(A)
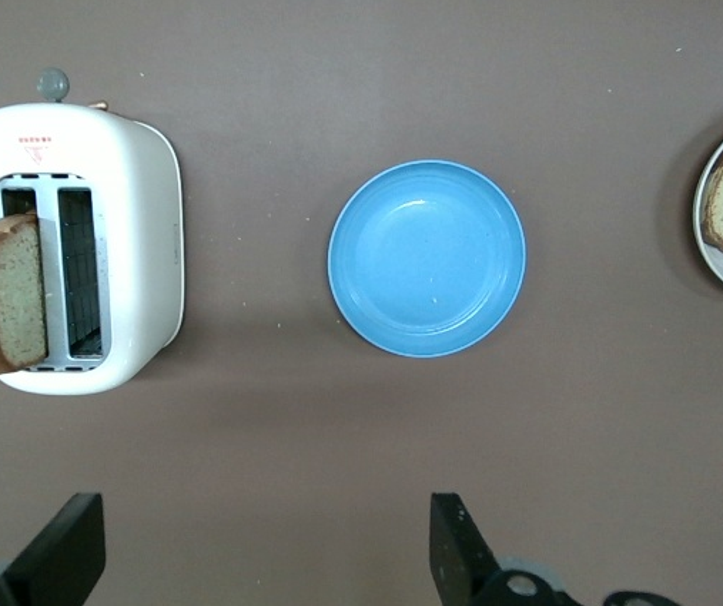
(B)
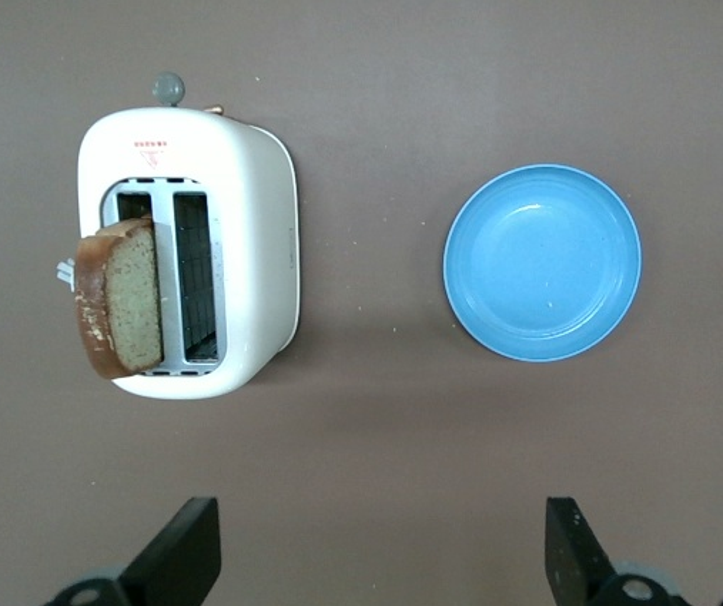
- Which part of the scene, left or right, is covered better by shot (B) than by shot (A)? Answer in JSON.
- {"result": "left"}
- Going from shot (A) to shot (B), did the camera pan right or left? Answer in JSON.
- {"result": "left"}
